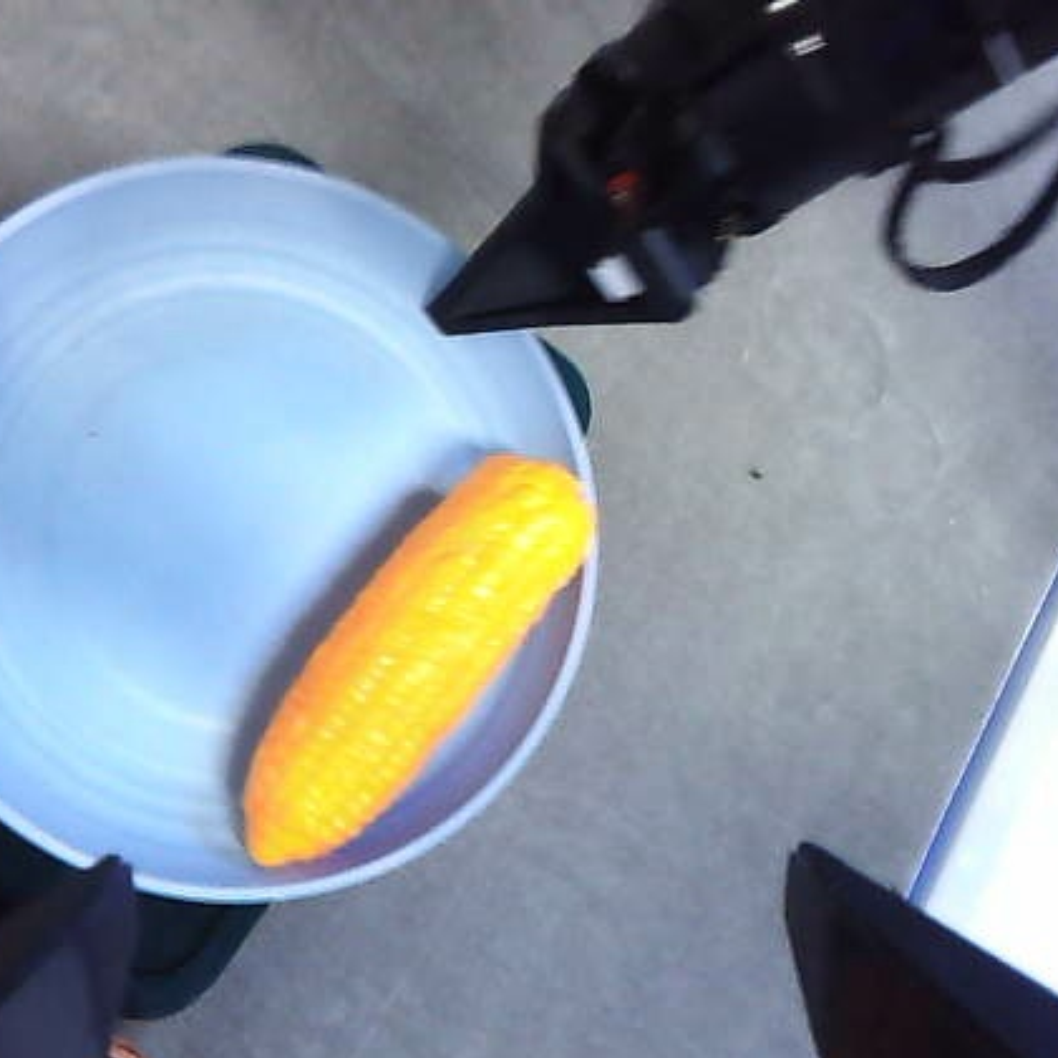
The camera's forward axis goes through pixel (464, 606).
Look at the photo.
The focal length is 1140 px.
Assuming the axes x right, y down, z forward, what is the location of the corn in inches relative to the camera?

-0.6, 0.5, 13.4

